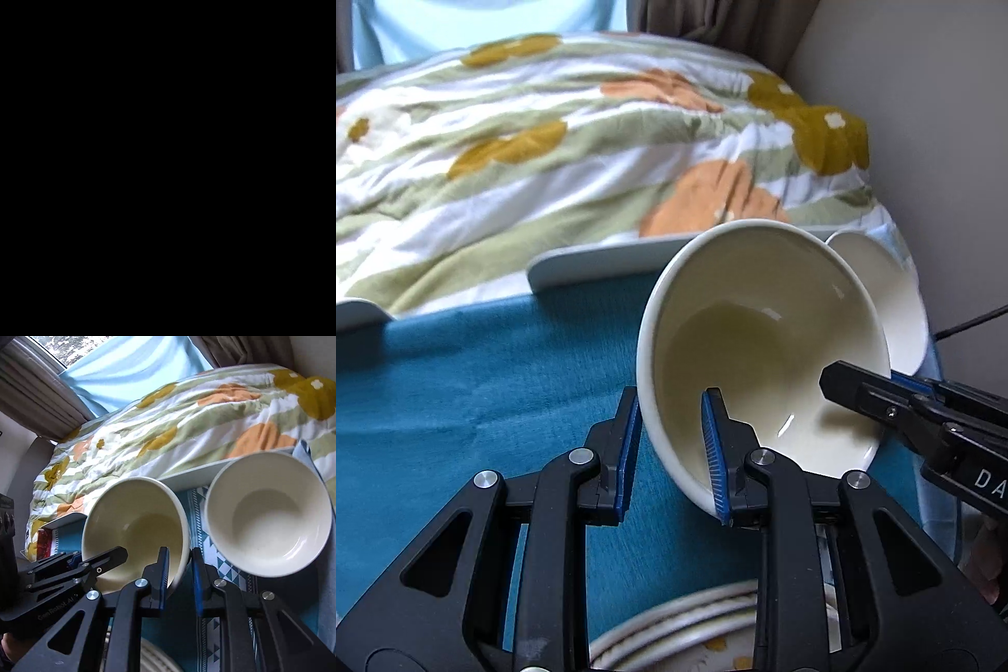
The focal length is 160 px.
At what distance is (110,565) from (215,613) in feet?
0.358

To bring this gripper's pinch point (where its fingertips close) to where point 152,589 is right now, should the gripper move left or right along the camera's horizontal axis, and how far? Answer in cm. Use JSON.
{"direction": "left", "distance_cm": 1.9}

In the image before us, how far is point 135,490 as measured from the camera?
0.159 m

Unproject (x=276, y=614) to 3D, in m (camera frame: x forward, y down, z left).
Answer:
(0.046, 0.050, -0.049)

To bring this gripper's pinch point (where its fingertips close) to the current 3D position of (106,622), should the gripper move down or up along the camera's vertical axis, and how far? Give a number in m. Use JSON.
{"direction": "down", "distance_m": 0.018}

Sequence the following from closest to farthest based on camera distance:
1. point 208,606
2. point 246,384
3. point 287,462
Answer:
point 208,606 → point 287,462 → point 246,384

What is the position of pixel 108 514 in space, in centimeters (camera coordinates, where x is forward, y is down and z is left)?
(16.5, 1.1, 6.5)

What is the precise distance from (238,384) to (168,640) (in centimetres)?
85.7

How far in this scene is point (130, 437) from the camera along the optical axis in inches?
27.92

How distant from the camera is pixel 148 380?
0.954 m

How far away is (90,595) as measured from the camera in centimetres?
6.4

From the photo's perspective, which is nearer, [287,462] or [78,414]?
[287,462]

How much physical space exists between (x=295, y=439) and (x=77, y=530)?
630 millimetres

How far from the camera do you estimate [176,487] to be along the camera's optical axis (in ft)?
0.700

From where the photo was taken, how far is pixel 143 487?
0.155 meters

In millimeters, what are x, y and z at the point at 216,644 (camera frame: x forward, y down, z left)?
(119, 155, -51)

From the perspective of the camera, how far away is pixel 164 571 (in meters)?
0.090

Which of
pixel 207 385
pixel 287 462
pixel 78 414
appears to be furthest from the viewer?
pixel 78 414

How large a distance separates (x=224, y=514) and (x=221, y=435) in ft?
1.248

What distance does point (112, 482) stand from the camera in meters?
0.640

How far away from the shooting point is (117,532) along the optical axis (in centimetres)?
17.3

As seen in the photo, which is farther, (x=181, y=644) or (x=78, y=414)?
(x=78, y=414)

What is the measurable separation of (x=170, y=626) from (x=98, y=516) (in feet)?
0.512

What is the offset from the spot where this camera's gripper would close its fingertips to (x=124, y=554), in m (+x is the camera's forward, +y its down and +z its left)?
(0.023, 0.006, 0.055)

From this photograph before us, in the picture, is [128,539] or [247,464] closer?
[247,464]

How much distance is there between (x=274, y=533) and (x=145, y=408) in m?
0.867

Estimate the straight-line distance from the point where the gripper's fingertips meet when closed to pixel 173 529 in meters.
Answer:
0.038
